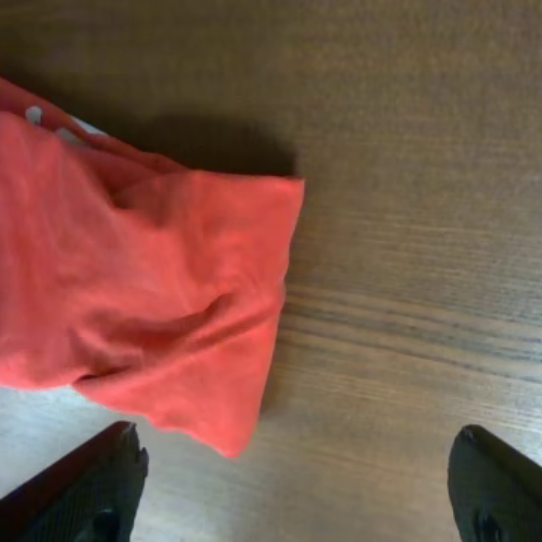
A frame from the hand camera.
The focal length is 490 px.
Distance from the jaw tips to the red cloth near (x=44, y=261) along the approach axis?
around 143 millimeters
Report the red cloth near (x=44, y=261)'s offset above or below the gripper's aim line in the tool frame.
23 millimeters down
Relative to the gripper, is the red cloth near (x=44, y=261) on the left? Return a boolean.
true
